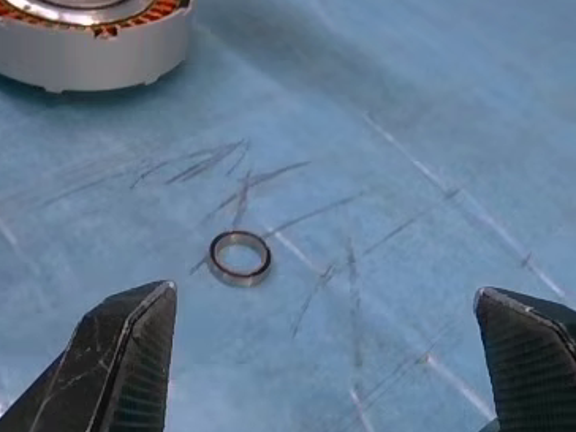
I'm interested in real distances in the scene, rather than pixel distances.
Determine the distance from the spot at (435, 184) to the spot at (526, 246).

Approx. 4.0 cm

Compared with the spot at (435, 184), is the spot at (522, 352) closer to the camera?

Yes

Which of the spot at (290, 217) and the spot at (386, 363) is the camera farther from?

The spot at (290, 217)

please estimate depth for the spot at (526, 246)

Approx. 23.1 cm

Can you tell how far the spot at (355, 159) is from the camera?

Approx. 24.2 cm

Camera distance of the spot at (212, 135)?

Approx. 23.4 cm

